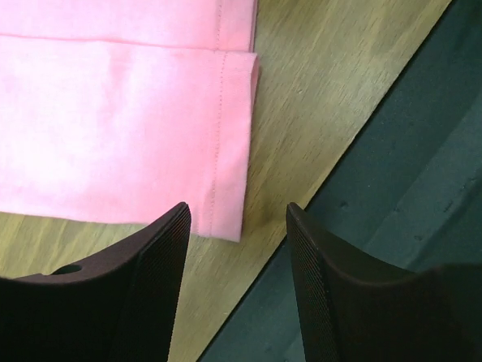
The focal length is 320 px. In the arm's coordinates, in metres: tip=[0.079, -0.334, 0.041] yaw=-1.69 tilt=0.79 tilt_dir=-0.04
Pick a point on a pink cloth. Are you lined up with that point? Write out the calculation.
Pink cloth: pixel (122, 73)
Going straight down, the gripper lands at: (243, 195)
Error right in the picture: about -0.068 m
Error up in the picture: about 0.068 m
Picture right, in the arm's axes = (cos(yaw), sin(yaw)) = (cos(-1.69), sin(-1.69)) = (-0.119, -0.993)
Picture up, in the arm's axes = (-sin(yaw), cos(yaw)) = (0.993, -0.119)
Move = error right * picture right + error up * picture up = -0.068 * (-0.119, -0.993) + 0.068 * (0.993, -0.119) = (0.076, 0.059) m
New position = tip + move = (0.079, -0.334) + (0.076, 0.059) = (0.155, -0.275) m
Length of the move = sqrt(0.076^2 + 0.059^2) = 0.096 m
Lined up (within 0.02 m)? 0.096 >= 0.02, so no
